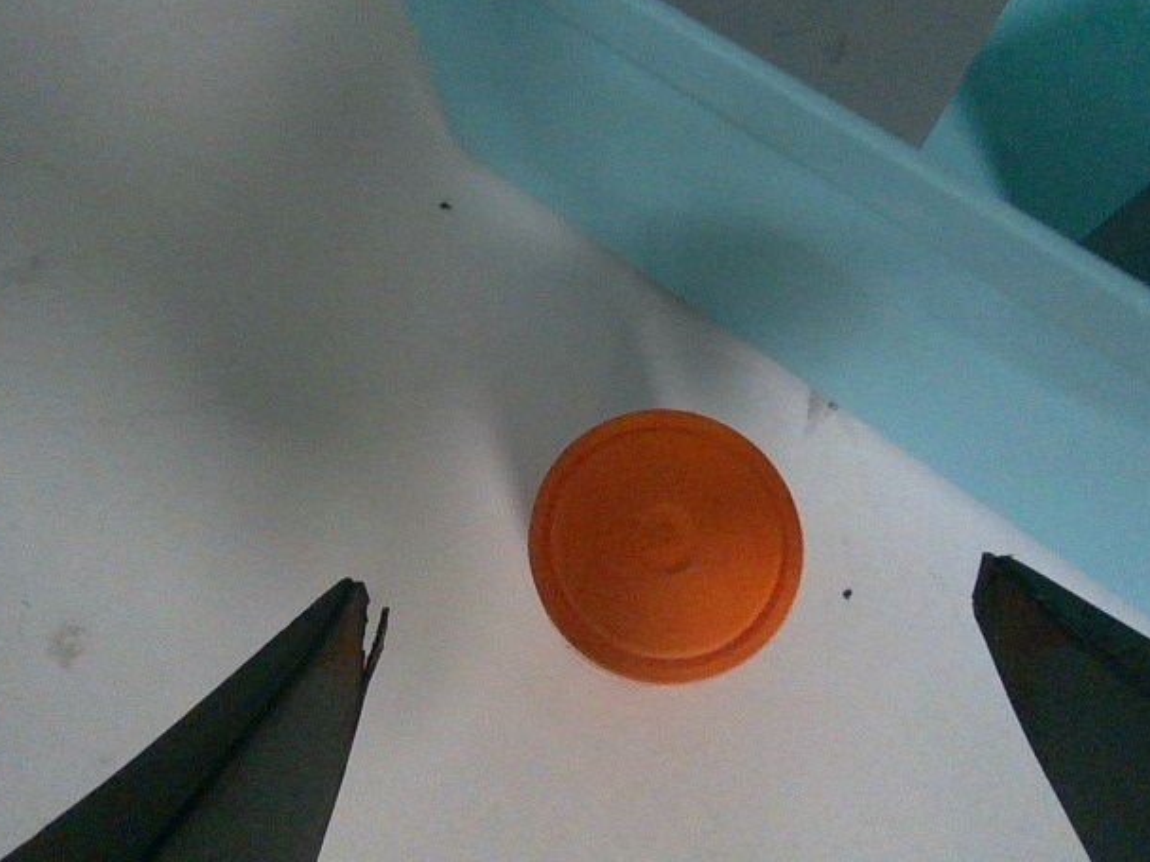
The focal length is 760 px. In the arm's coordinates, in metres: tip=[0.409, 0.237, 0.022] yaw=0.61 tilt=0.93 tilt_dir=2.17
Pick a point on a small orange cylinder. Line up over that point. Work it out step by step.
Small orange cylinder: at (666, 545)
Going straight down, the gripper lands at: (627, 613)
Error right in the image: about 0.006 m
Error up in the image: about 0.010 m
Image right, in the arm's axes = (cos(yaw), sin(yaw)) = (cos(0.61), sin(0.61)) = (0.820, 0.573)
Image up, in the arm's axes = (-sin(yaw), cos(yaw)) = (-0.573, 0.820)
Move = error right * image right + error up * image up = 0.006 * (0.820, 0.573) + 0.010 * (-0.573, 0.820) = (-0.001, 0.012) m
New position = tip + move = (0.409, 0.237) + (-0.001, 0.012) = (0.408, 0.249) m
Length of the move = sqrt((-0.001)^2 + 0.012^2) = 0.012 m
Lined up before the move (within 0.02 m)? 0.012 < 0.02, so yes
